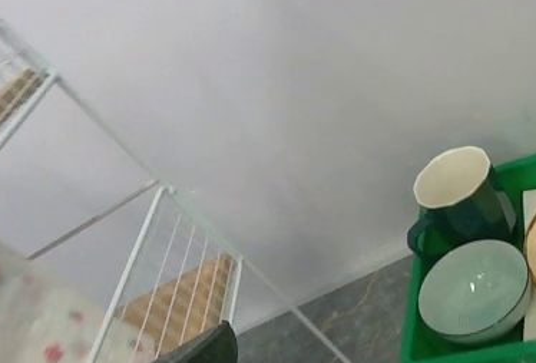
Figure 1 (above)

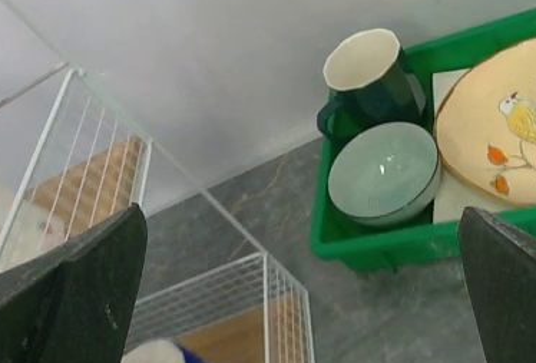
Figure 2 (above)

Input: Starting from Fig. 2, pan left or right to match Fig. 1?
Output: Left
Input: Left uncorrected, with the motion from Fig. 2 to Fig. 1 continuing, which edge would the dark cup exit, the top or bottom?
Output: Bottom
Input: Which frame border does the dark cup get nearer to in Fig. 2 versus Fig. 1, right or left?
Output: Left
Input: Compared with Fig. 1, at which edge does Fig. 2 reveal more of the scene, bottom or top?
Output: Bottom
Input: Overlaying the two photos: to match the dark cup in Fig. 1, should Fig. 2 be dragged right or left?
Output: Right
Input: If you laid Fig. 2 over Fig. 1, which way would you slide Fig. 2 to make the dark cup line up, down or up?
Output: Down
